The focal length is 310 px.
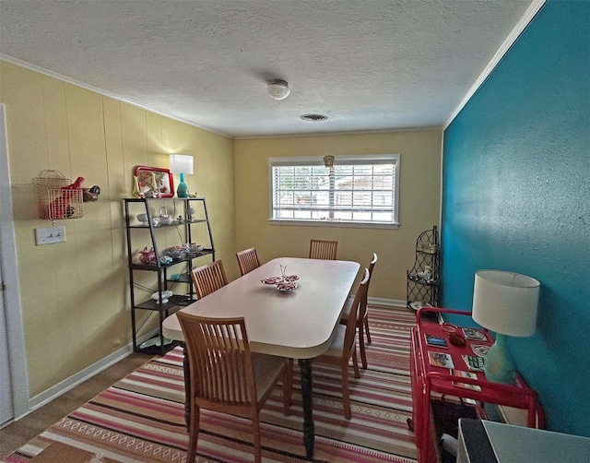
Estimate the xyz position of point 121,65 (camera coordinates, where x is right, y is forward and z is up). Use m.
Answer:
(-1.12, 2.03, 1.08)

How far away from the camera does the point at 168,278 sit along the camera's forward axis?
341cm

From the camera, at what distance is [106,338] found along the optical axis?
108 inches

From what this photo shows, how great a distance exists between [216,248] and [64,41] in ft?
9.70

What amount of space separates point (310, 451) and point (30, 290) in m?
2.10

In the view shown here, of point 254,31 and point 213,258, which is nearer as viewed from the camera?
point 254,31

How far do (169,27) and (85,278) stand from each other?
6.63 ft

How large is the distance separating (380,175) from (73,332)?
12.0ft

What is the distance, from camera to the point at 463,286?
262 centimetres

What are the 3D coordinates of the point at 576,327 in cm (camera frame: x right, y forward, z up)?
(95, 106, -32)

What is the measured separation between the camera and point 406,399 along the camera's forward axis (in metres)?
2.28

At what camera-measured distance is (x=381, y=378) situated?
8.32 ft

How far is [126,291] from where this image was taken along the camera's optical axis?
2965 mm

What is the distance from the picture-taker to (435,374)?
135 centimetres

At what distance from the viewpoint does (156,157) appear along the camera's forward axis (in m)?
3.24

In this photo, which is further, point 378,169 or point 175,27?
point 378,169

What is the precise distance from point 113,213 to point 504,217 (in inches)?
116

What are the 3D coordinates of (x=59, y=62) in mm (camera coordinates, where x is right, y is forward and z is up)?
(-1506, 2008, 1081)

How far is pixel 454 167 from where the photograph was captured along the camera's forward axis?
3129 millimetres

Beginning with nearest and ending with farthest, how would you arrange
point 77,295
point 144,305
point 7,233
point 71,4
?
point 71,4 → point 7,233 → point 77,295 → point 144,305

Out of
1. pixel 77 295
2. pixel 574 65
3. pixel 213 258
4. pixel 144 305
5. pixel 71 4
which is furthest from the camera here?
pixel 213 258

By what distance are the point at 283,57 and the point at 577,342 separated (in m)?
1.94

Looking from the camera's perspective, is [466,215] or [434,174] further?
[434,174]
